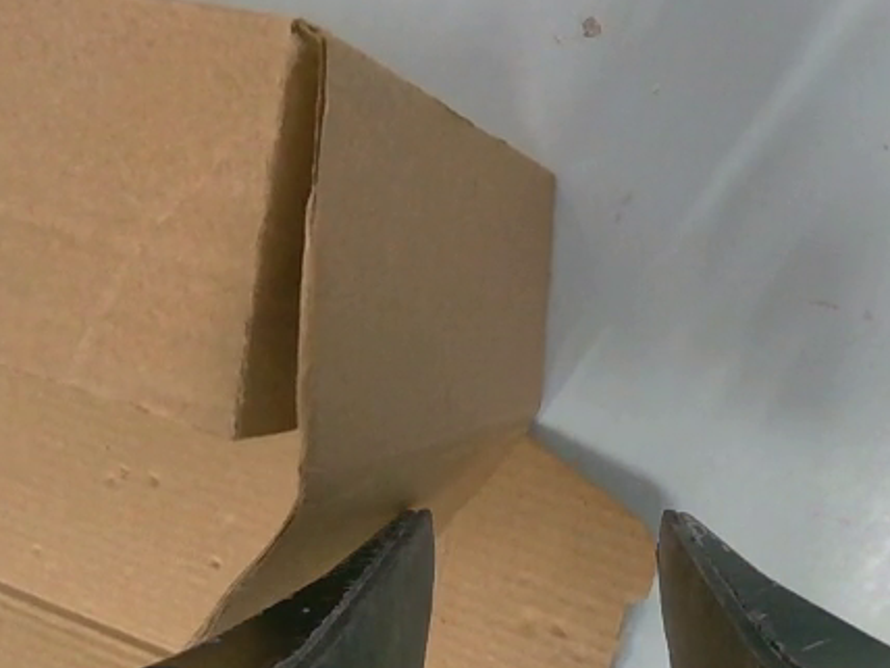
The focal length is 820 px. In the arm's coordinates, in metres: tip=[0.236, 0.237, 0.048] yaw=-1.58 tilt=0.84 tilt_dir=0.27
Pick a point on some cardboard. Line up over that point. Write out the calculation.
Cardboard: at (211, 281)
Going straight down, the gripper lands at: (589, 501)
Error right in the picture ≈ -0.021 m
Error up in the picture ≈ 0.040 m
Picture right, in the arm's axes = (cos(yaw), sin(yaw)) = (cos(-1.58), sin(-1.58)) = (-0.009, -1.000)
Picture up, in the arm's axes = (-sin(yaw), cos(yaw)) = (1.000, -0.009)
Move = error right × picture right + error up × picture up = -0.021 × (-0.009, -1.000) + 0.040 × (1.000, -0.009) = (0.040, 0.021) m
Goal = tip + move = (0.236, 0.237) + (0.040, 0.021) = (0.276, 0.258) m
Length of the move = √(0.040² + 0.021²) = 0.045 m
Lined up before the move (within 0.02 m)? 0.045 ≥ 0.02, so no
